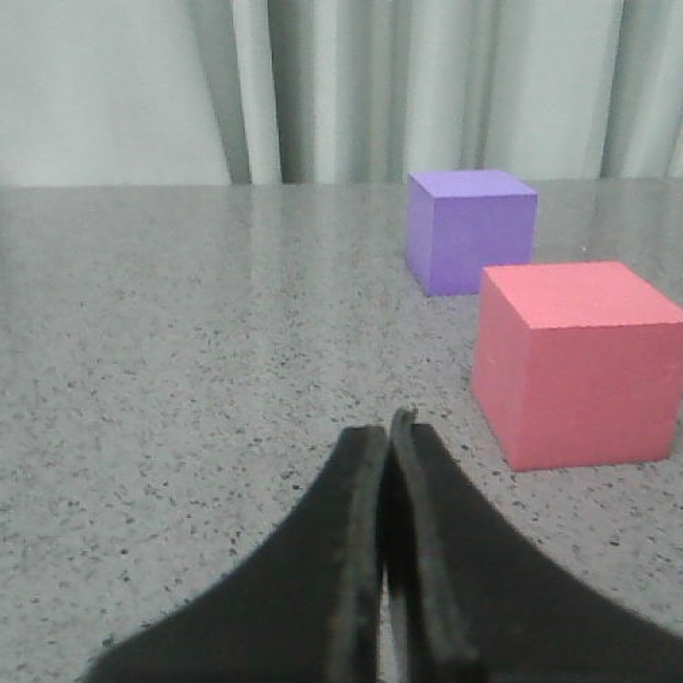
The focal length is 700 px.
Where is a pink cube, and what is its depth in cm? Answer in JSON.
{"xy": [581, 359], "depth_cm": 23.7}
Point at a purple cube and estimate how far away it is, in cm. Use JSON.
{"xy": [471, 219], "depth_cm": 38.4}
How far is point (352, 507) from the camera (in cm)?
8.7
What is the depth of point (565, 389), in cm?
24.1
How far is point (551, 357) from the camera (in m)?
0.235
